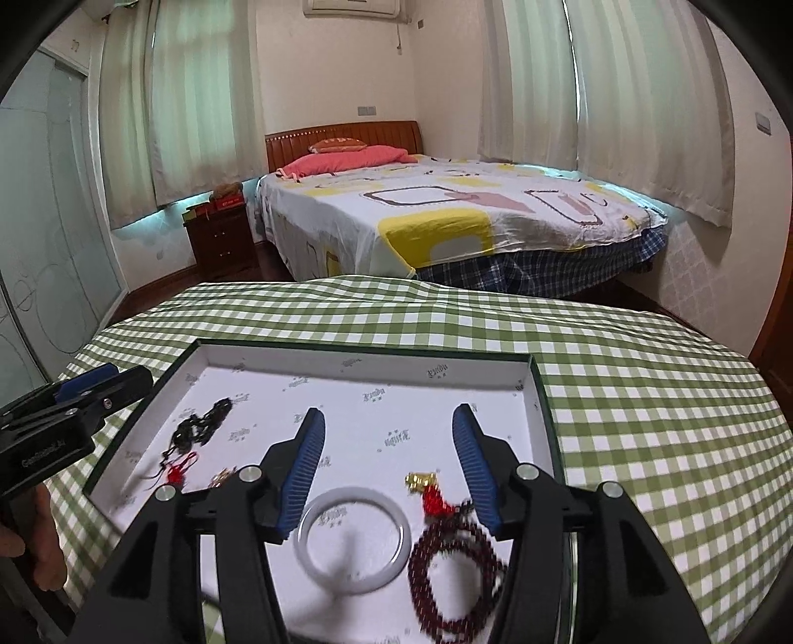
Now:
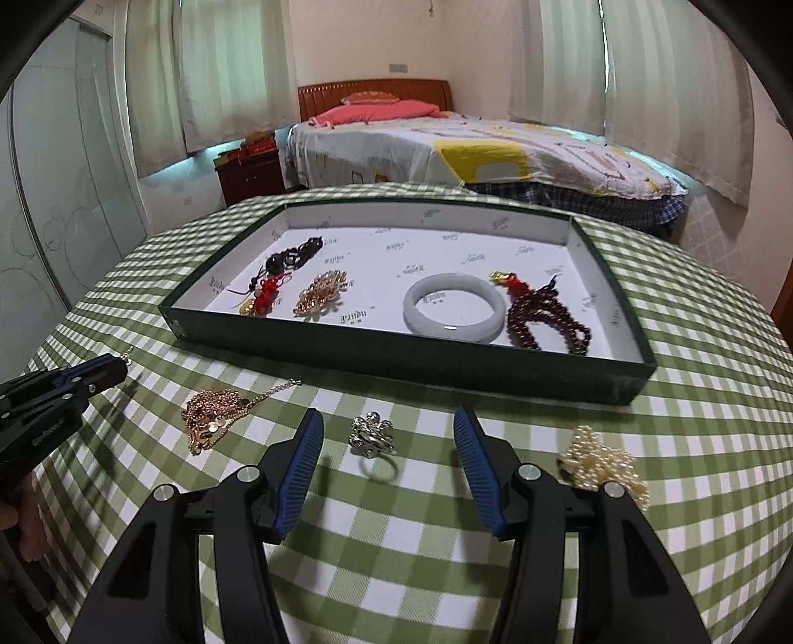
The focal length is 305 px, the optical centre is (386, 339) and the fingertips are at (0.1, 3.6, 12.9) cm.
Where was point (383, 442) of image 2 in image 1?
out of view
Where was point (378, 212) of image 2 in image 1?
[292, 359]
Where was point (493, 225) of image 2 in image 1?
[429, 374]
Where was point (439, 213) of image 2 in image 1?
[361, 362]
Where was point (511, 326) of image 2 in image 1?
[411, 573]
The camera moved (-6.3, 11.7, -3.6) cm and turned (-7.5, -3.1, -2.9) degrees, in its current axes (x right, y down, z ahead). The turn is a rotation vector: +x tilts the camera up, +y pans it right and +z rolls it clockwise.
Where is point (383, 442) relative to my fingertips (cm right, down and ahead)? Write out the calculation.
Match in image 1: out of view, so can't triangulate
Depth by eye ≈ 13.4 cm
Right of the camera ≈ -0.2 cm
Down from the camera ≈ 4.7 cm
From the fingertips = (right, down, depth) - fingertips = (-0.2, 4.7, 13.4) - (0.1, 3.6, 12.9) = (-0.3, 1.1, 0.5) cm
Between the fingers? maybe
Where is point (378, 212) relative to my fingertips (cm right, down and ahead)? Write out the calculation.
Match in image 1: (292, 359)
Lens distortion: too large to triangulate
Depth by eye ≈ 31.1 cm
Right of the camera ≈ -0.9 cm
Down from the camera ≈ -13.9 cm
From the fingertips = (right, down, depth) - fingertips = (-0.9, -13.9, 31.1) - (0.1, 3.6, 12.9) = (-1.0, -17.5, 18.2) cm
Between the fingers? no
